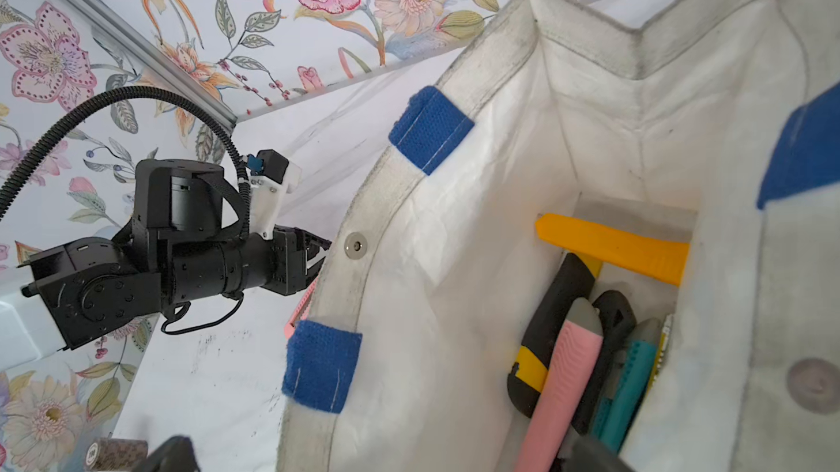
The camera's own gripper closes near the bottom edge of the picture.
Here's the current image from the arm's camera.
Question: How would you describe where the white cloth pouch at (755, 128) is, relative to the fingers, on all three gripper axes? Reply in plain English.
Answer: Move 15.2 centimetres right, 5.6 centimetres up and 9.9 centimetres forward.

